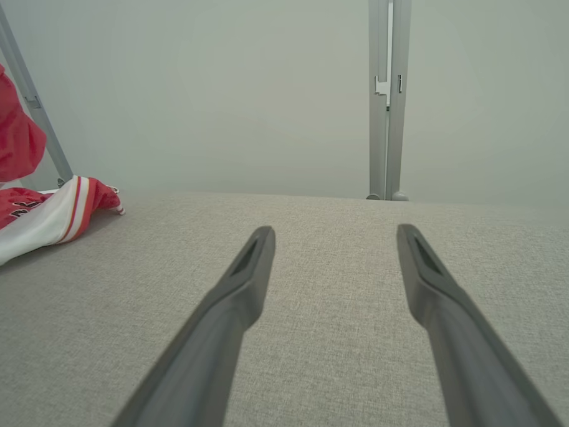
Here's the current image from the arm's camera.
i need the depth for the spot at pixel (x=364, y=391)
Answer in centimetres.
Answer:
18.4 centimetres.
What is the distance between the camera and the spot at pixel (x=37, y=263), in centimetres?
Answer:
36.4 centimetres.
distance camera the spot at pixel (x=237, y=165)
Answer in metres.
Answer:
0.746 metres.
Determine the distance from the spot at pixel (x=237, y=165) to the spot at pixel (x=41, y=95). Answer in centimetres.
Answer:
57.9 centimetres.
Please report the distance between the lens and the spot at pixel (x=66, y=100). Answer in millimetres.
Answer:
840 millimetres.
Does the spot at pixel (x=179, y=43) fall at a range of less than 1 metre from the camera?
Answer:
Yes.
